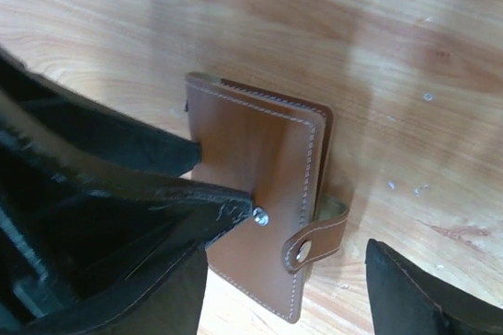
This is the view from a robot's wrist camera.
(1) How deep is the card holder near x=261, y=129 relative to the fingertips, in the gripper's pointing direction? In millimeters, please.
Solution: approx. 48 mm
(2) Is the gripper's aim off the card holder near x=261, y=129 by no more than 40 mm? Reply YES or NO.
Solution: YES
